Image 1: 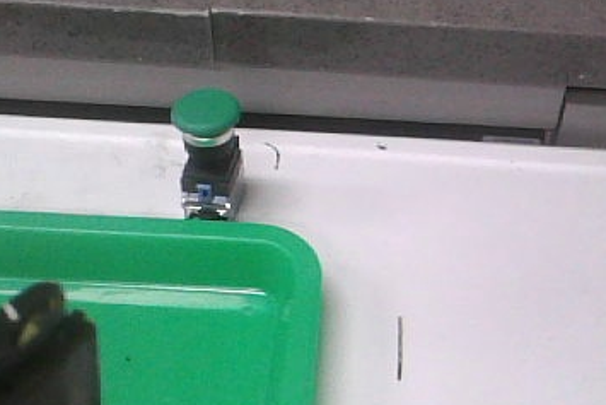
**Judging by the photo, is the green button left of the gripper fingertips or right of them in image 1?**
Left.

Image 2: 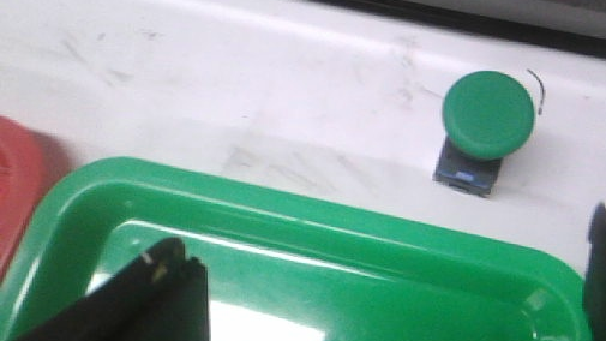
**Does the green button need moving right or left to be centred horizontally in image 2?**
Left.

